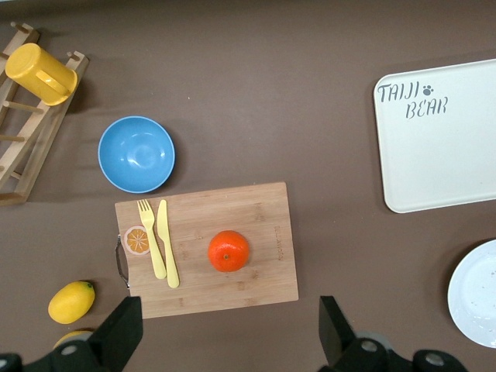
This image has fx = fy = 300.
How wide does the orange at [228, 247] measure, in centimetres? 7.2 cm
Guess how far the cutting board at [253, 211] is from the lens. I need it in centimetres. 57.5 cm
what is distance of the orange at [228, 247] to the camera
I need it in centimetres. 52.4 cm
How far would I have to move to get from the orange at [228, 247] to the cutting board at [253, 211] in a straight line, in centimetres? 9.1 cm
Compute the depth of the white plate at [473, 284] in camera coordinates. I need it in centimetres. 59.7 cm
